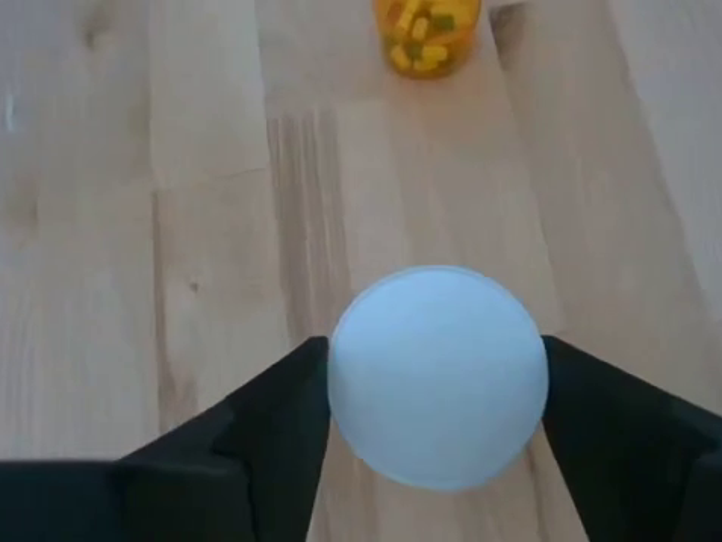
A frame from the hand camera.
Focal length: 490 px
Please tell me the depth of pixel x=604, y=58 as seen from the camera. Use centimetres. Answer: That's 17.8 centimetres.
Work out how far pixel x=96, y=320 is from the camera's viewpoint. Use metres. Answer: The camera is 0.182 metres from pixel x=96, y=320.
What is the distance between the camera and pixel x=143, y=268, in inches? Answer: Around 7.3 inches.
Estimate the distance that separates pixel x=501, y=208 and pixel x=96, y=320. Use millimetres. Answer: ~151 millimetres
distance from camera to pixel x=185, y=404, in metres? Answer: Maybe 0.169 metres.
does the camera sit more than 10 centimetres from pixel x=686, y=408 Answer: No.
